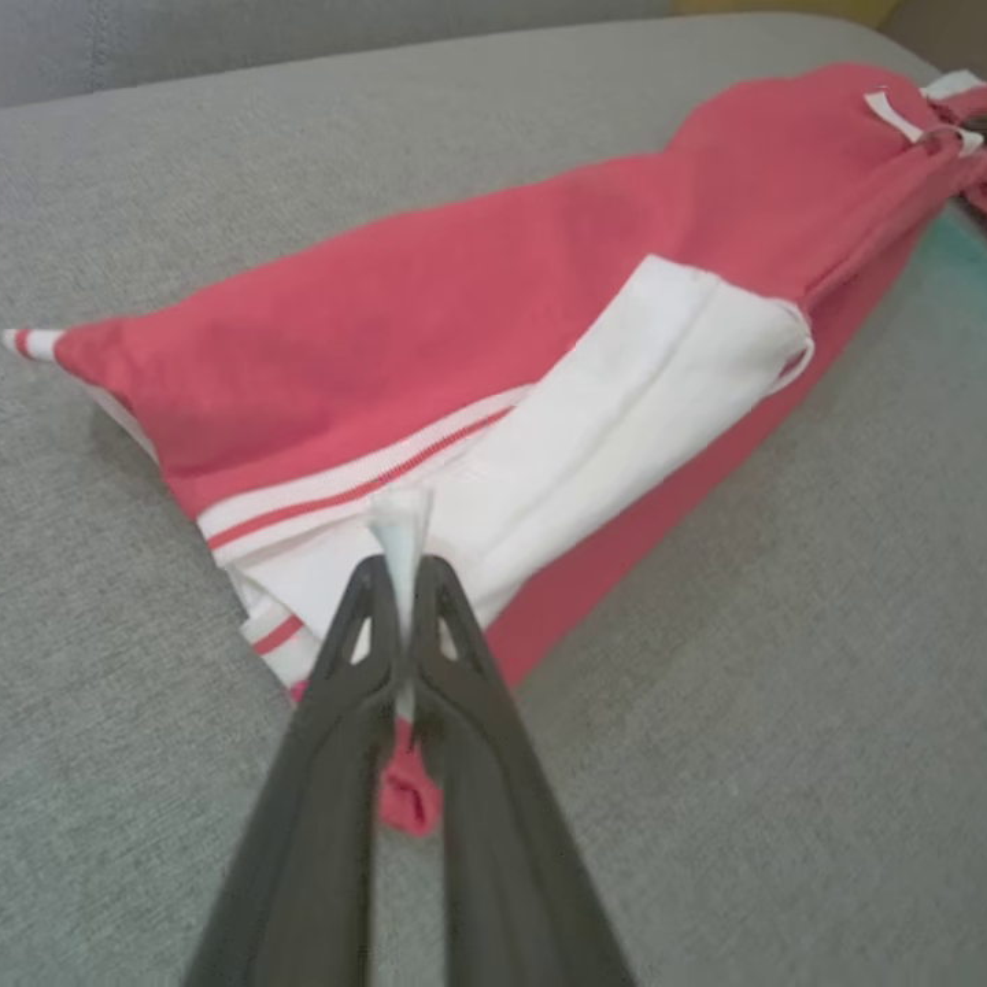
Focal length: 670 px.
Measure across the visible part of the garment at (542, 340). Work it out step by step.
Physical size ≈ 12.2 cm
Opposite edges: (493, 195), (623, 575)
Apparent size = √((623 - 493)² + (575 - 195)²) = 402 px
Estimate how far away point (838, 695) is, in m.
0.203
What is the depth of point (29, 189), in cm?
22.7
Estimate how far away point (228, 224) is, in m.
0.230
